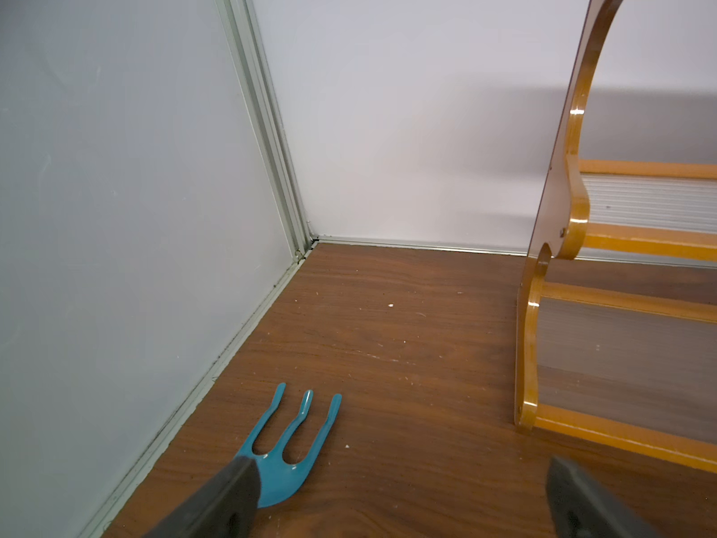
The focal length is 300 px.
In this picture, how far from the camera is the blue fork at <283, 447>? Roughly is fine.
I'd estimate 256 millimeters.
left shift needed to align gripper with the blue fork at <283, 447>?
Yes
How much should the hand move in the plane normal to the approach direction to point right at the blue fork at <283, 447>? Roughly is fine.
The gripper should go 97 millimeters to the left and 138 millimeters down.
